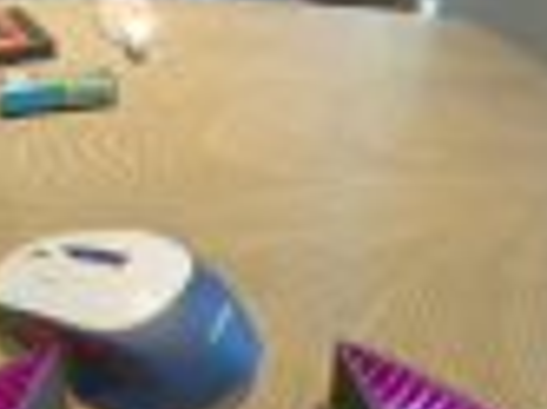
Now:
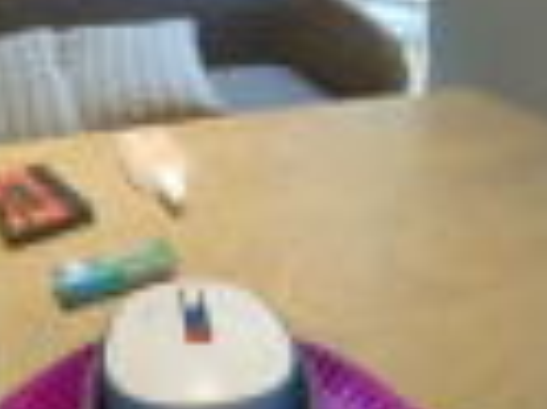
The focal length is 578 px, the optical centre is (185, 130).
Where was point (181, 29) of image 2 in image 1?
out of view
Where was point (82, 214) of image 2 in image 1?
[43, 47]
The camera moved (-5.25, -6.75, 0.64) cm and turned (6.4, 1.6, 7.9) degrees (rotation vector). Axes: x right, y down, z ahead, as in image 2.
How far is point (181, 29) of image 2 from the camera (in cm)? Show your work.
Match in image 1: out of view, so can't triangulate
Depth ≈ 147.4 cm
